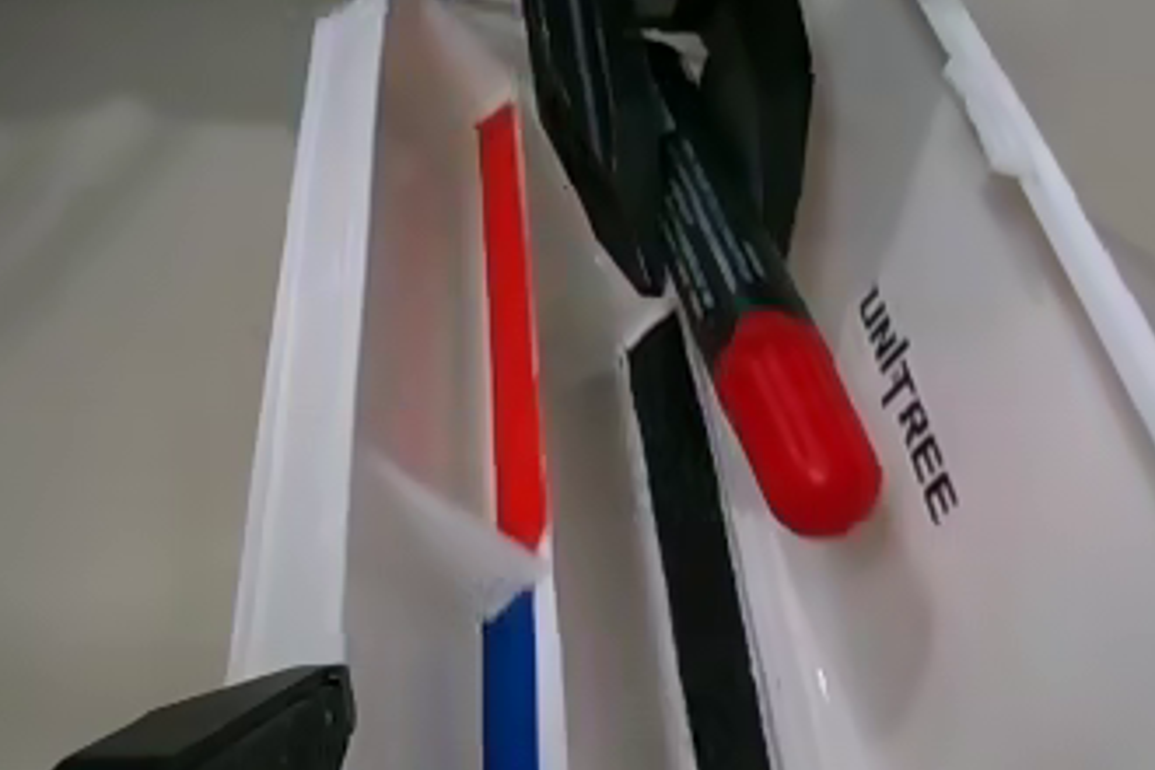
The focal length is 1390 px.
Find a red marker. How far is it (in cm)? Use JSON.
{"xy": [771, 365], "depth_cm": 18.5}
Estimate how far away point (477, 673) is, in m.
0.18
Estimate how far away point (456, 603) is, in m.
0.18
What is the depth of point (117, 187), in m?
0.31
